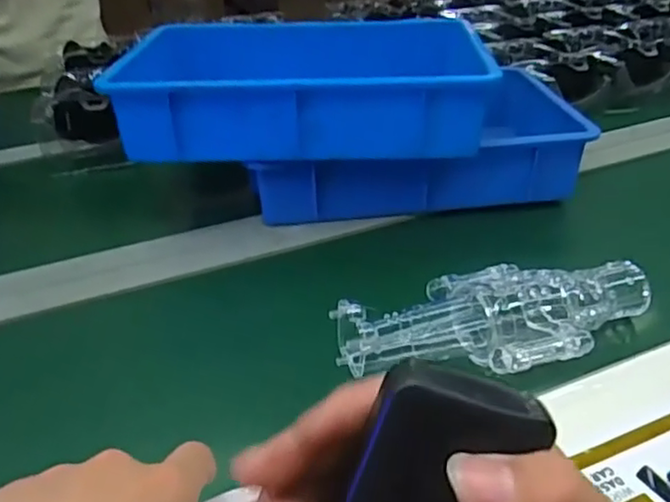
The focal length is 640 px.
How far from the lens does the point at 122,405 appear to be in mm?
669

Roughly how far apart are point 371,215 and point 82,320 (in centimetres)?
34.0

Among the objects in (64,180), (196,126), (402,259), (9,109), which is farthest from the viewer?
(9,109)

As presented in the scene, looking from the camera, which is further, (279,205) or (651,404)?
(279,205)

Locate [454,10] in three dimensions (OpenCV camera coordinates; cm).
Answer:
(23.7, -47.6, 127.2)

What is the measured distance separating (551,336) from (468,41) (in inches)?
17.34

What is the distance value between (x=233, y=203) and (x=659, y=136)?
686mm

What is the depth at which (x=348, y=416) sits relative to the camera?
0.665ft

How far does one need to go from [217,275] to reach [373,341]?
0.908 feet

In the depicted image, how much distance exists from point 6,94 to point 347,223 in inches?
31.35

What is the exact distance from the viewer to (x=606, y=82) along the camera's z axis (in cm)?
100.9

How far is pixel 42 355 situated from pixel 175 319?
0.504 feet

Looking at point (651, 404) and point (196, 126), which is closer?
point (651, 404)

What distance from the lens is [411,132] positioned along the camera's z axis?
0.66 m

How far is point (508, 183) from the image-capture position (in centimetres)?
76.3

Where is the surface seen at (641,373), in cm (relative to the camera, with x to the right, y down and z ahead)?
(26.2, 10.5, 54.9)

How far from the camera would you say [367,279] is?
834mm

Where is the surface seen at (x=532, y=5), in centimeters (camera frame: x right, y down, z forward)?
(39.9, -49.5, 129.4)

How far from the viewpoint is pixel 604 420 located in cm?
50.5

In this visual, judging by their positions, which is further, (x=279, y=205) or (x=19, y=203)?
(x=19, y=203)

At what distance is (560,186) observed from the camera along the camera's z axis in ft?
2.54

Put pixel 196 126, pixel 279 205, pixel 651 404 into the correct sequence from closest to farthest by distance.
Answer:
1. pixel 651 404
2. pixel 196 126
3. pixel 279 205

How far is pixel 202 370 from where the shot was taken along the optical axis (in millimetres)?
739
